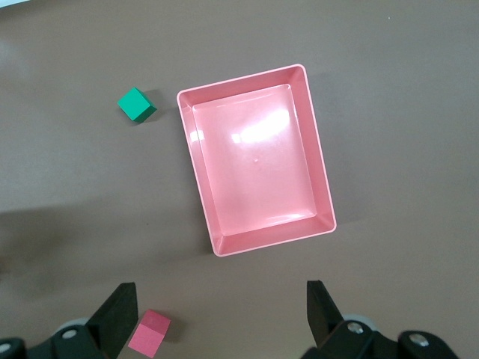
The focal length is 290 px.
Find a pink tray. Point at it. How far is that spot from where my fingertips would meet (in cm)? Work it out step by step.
Where the fingertips would meet: pixel (222, 286), depth ≈ 16.4 cm
Pink tray: pixel (196, 172), depth ≈ 54.7 cm
Ahead = object depth - fingertip depth = 54.7 - 16.4 = 38.3 cm
Right of the fingertips ≈ -7.4 cm
Down from the fingertips ≈ -7.5 cm
Straight-line distance = √(ahead² + right² + down²) = √(38.3² + (-7.4)² + (-7.5)²) = 39.7 cm
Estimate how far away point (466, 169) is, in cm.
63.8
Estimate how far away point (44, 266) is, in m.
0.66
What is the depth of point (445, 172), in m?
0.64
